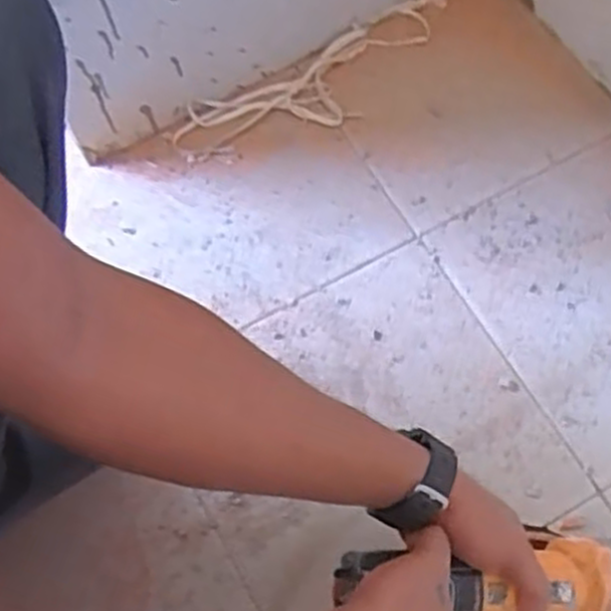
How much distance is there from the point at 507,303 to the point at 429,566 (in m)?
0.343

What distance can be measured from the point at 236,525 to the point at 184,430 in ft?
0.888

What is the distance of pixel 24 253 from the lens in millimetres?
369

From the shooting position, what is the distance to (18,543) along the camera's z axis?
2.297ft

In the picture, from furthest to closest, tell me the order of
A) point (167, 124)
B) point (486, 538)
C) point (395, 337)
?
point (167, 124), point (395, 337), point (486, 538)

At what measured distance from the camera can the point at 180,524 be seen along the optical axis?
0.672 metres

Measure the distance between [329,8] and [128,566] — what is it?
0.605 metres

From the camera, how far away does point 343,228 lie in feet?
2.666

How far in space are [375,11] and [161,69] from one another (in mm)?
249

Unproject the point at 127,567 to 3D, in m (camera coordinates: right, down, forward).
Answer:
(-0.149, 0.223, 0.663)

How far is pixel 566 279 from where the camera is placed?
0.753 m

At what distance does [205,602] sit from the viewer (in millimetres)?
637

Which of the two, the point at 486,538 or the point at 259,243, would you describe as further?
the point at 259,243

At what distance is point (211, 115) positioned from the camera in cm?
90.3

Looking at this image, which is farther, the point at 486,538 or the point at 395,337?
the point at 395,337

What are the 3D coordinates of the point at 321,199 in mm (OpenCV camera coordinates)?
(20, -101, 834)

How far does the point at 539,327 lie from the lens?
730mm

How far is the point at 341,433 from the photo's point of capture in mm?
478

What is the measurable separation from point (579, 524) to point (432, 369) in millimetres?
193

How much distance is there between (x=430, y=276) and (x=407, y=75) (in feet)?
0.850

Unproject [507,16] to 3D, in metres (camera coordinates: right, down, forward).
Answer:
(0.235, -0.320, 0.947)

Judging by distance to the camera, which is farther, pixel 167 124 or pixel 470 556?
pixel 167 124

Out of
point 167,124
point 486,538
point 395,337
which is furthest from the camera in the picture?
point 167,124
